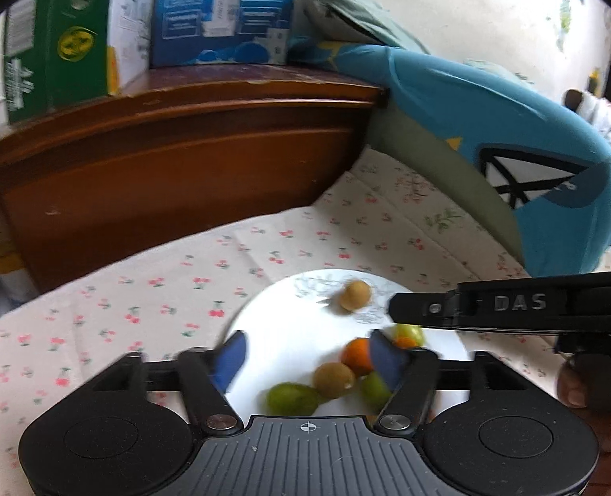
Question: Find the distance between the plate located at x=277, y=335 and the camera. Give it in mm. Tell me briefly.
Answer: Approximately 227 mm.

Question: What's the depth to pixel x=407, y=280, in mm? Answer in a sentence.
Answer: I'd say 307 mm.

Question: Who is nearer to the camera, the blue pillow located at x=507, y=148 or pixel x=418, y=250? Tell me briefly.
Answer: The blue pillow located at x=507, y=148.

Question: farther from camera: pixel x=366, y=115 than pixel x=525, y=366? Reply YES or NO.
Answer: YES

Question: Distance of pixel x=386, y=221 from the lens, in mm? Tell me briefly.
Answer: About 336 mm.

